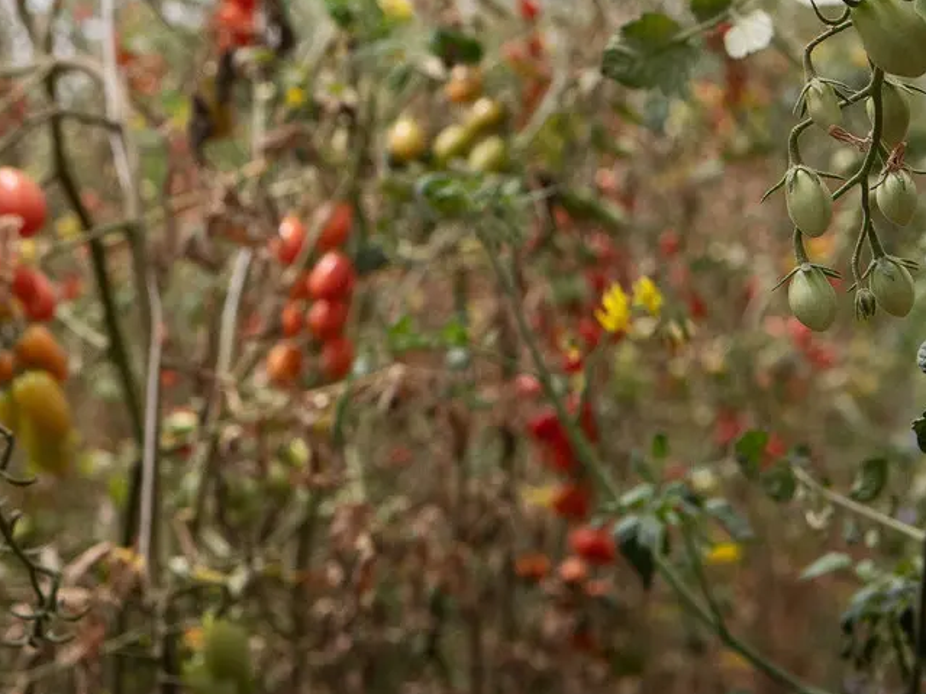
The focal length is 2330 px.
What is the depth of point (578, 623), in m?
1.775
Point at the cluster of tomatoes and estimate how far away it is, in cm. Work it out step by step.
Pixel: (313, 297)
Endpoints: (303, 383), (323, 207)
Apparent size = sqrt((323 - 303)^2 + (383 - 207)^2) = 177 px
Actual size: about 10.8 cm
Distance from the camera = focal length * actual size / apparent size = 2330 * 10.8 / 177 = 142.2 cm
